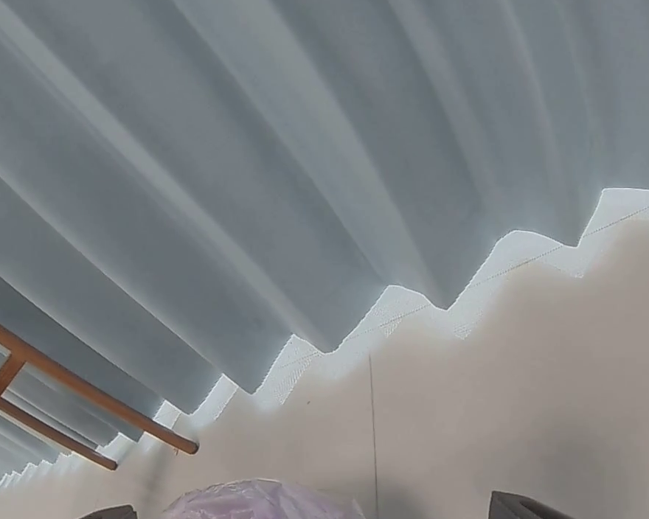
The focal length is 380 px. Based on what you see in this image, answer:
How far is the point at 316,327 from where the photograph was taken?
1.899ft

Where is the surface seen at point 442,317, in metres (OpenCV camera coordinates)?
(0.184, 0.087, 0.576)

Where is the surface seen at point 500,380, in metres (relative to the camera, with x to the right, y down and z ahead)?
(0.225, 0.147, 0.441)

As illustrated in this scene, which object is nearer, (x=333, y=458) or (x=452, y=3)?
(x=452, y=3)

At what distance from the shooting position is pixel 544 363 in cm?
42.1

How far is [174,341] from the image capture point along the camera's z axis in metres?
0.714

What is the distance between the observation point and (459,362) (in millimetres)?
498

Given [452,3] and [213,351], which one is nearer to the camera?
[452,3]

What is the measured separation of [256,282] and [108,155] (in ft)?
0.938

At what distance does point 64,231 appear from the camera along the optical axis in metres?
0.471

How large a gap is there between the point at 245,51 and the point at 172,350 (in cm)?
55.5

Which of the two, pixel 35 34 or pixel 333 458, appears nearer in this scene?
pixel 35 34

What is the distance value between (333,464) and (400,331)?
0.237 metres

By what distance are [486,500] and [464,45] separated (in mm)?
502

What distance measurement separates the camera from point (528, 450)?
1.162 feet

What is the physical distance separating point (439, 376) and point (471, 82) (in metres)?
0.381

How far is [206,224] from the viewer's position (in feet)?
1.551

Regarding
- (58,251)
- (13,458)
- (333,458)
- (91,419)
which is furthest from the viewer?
(13,458)

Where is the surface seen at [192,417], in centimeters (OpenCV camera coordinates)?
(-29.4, 34.3, 76.6)

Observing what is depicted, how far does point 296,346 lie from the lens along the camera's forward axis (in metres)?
0.714

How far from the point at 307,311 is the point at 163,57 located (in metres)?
0.388

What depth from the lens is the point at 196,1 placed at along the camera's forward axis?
388 mm

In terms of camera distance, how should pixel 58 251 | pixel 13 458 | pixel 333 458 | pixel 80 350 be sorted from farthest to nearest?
1. pixel 13 458
2. pixel 80 350
3. pixel 58 251
4. pixel 333 458
